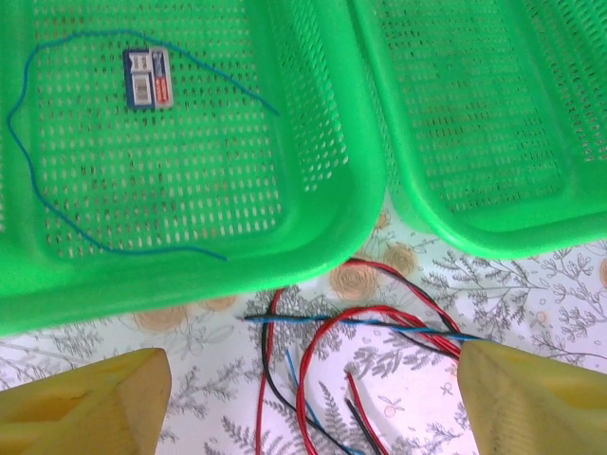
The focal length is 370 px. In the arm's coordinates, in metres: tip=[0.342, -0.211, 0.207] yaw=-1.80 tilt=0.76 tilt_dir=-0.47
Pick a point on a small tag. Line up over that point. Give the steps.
Small tag: pixel (147, 78)
Spot straight below the gripper: (257, 345)
Error right in the picture ≈ -0.094 m
Error up in the picture ≈ 0.206 m
Picture right, in the arm's axes = (cos(yaw), sin(yaw)) = (cos(-1.80), sin(-1.80)) = (-0.227, -0.974)
Picture up, in the arm's axes = (-sin(yaw), cos(yaw)) = (0.974, -0.227)
Move = error right × picture right + error up × picture up = -0.094 × (-0.227, -0.974) + 0.206 × (0.974, -0.227) = (0.222, 0.045) m
Goal = tip + move = (0.342, -0.211) + (0.222, 0.045) = (0.564, -0.166) m
Distance to move = √(0.222² + 0.045²) = 0.227 m
Lined up before the move (within 0.02 m)? 0.227 ≥ 0.02, so no
